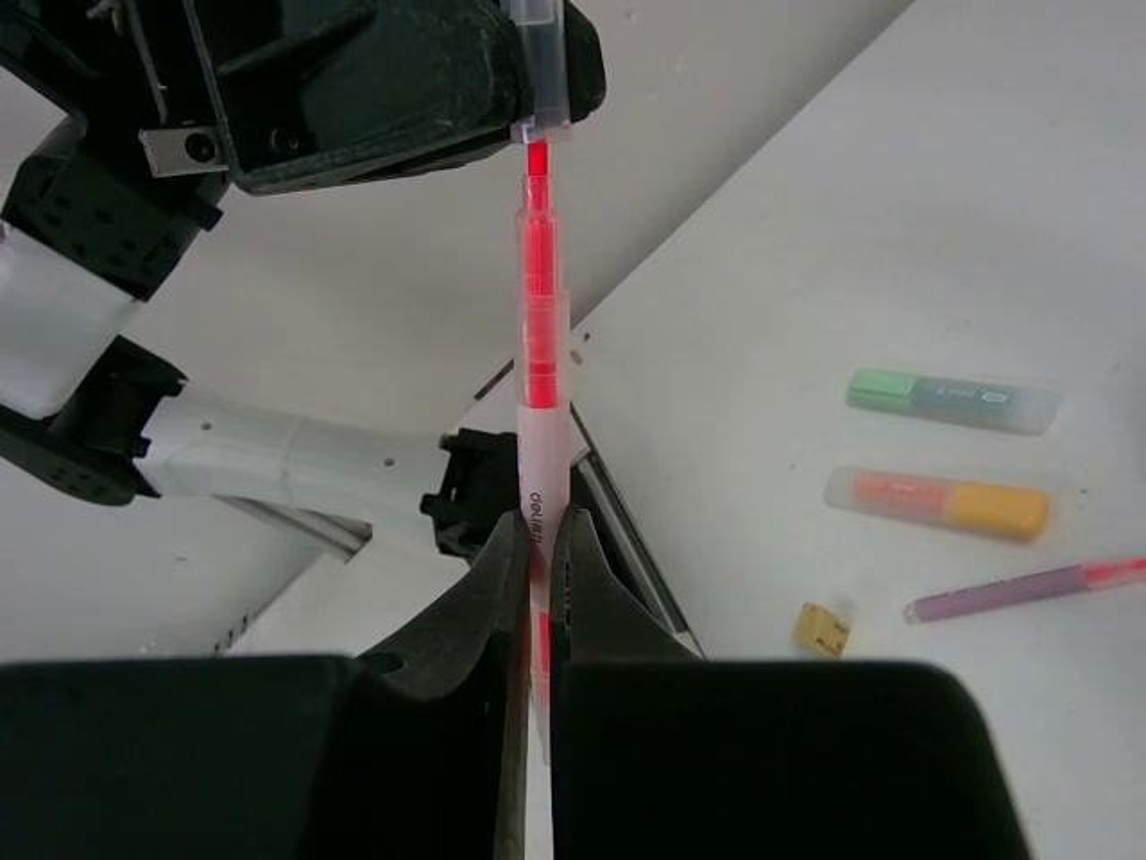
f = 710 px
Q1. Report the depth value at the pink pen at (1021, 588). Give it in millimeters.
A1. Along the camera's viewing axis, the pink pen at (1021, 588) is 333mm out.

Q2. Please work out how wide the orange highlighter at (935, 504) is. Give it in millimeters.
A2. To fit around the orange highlighter at (935, 504), the fingers should spread 24mm.

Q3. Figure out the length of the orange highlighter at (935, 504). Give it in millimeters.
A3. The longest side of the orange highlighter at (935, 504) is approximately 118mm.

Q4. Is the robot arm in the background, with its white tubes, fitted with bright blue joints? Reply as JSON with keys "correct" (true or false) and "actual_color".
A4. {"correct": false, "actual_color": "black"}

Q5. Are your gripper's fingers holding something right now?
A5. Yes, a pen or marker.

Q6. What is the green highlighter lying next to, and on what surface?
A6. The green highlighter is lying next to the orange highlighter on a white surface.

